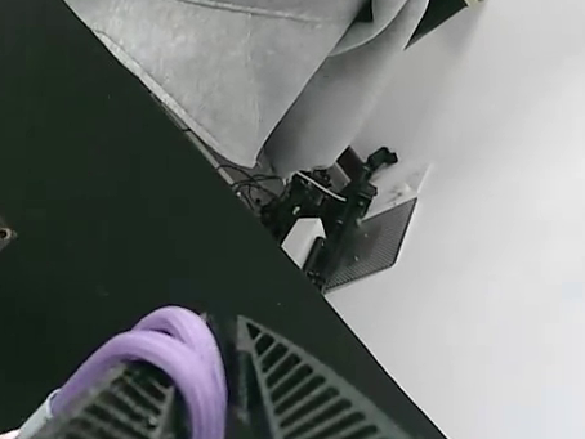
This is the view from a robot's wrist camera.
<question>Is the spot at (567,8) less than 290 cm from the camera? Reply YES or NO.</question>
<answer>YES</answer>
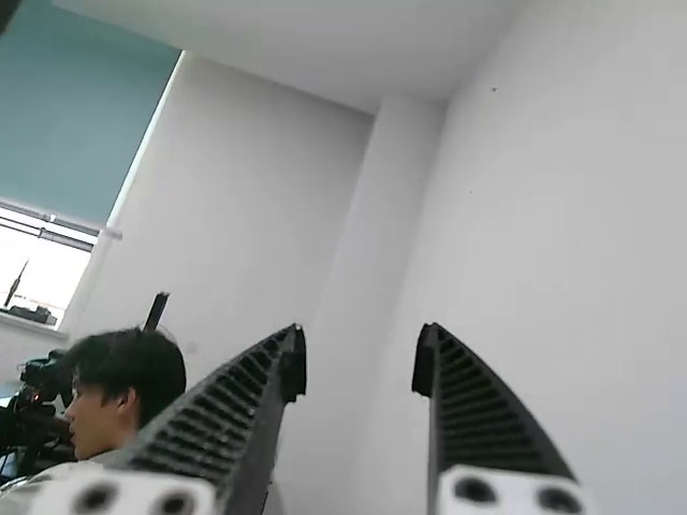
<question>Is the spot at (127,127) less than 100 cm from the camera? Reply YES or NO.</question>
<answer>NO</answer>
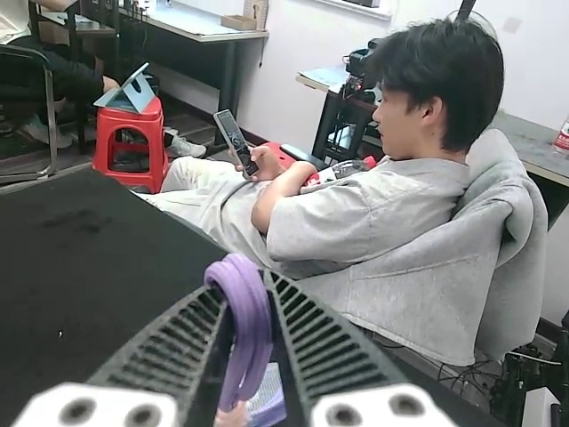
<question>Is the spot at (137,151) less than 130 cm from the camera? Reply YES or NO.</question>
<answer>NO</answer>
